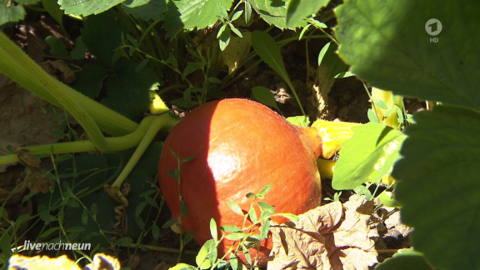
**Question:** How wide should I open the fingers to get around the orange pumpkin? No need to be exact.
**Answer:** About 6 inches, judging by the image.

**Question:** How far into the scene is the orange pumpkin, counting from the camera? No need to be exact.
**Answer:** That's 24 inches.

